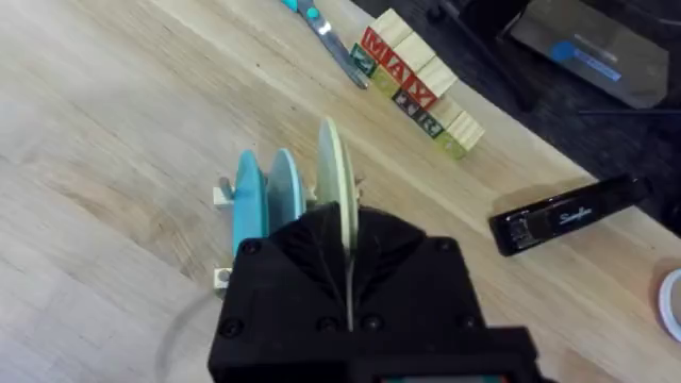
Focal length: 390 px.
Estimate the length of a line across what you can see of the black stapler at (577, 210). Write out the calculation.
Physical span: about 17.4 cm
Opposite edges: (494, 238), (650, 186)
Span in pixels = sqrt((650 - 494)^2 + (238 - 186)^2) = 164 px
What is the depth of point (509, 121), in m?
0.424
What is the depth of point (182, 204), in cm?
33.2
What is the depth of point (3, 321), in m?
0.288
